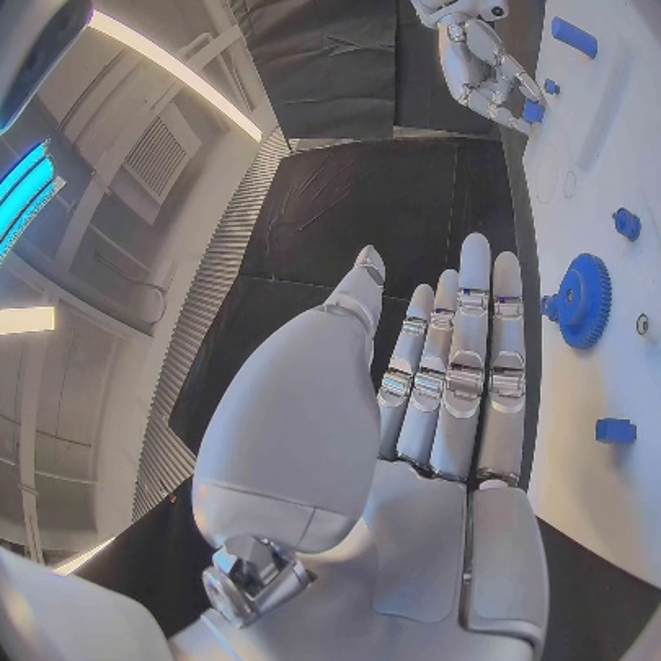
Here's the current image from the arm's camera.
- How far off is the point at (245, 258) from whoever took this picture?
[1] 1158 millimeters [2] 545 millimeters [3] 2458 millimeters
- [1] 1158 millimeters
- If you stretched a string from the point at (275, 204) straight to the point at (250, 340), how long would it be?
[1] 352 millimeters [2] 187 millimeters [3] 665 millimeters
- [3] 665 millimeters
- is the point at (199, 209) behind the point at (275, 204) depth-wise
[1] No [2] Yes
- [2] Yes
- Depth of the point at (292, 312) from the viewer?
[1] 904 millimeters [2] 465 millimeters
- [1] 904 millimeters
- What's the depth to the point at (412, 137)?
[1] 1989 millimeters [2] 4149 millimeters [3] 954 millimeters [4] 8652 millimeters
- [3] 954 millimeters
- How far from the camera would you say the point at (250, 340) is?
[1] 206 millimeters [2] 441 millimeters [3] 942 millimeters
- [3] 942 millimeters
